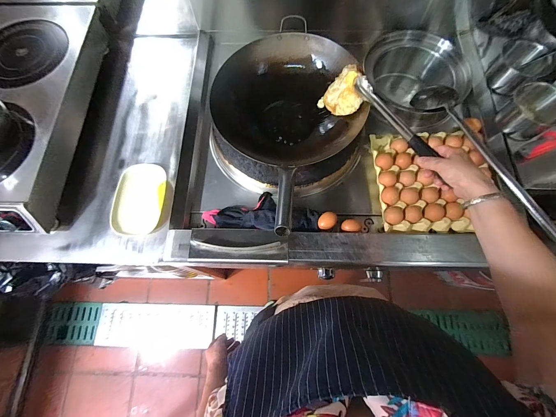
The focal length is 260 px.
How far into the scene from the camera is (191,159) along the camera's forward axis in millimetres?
726

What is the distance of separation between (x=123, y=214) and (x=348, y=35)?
40.76 inches

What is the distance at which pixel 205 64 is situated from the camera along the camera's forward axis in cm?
84.3

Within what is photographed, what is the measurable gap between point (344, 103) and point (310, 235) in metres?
0.344

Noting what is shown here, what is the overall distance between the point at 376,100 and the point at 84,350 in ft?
5.566

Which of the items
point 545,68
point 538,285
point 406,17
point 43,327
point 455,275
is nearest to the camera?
point 538,285

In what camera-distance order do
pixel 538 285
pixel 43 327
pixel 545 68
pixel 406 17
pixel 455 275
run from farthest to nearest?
pixel 43 327, pixel 455 275, pixel 406 17, pixel 545 68, pixel 538 285

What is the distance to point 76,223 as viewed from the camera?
793 mm

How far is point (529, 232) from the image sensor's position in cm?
35.7

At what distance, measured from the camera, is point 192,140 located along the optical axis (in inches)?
28.82

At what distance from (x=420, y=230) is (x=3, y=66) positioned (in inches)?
52.68

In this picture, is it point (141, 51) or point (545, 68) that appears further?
point (141, 51)

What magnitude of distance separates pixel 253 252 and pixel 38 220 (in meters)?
0.597

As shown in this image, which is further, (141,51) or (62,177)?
(141,51)

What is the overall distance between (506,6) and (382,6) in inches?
14.50

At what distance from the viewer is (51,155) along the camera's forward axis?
2.424ft

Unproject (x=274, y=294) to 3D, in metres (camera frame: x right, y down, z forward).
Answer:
(-0.016, 0.435, 1.328)

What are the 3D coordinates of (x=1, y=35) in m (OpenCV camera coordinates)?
(-0.876, -0.546, 0.833)

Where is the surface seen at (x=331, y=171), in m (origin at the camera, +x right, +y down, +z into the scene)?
(0.140, -0.097, 0.684)

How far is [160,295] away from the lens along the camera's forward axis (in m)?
1.350

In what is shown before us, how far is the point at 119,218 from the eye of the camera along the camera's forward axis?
0.767 m

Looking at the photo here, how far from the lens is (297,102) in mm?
746
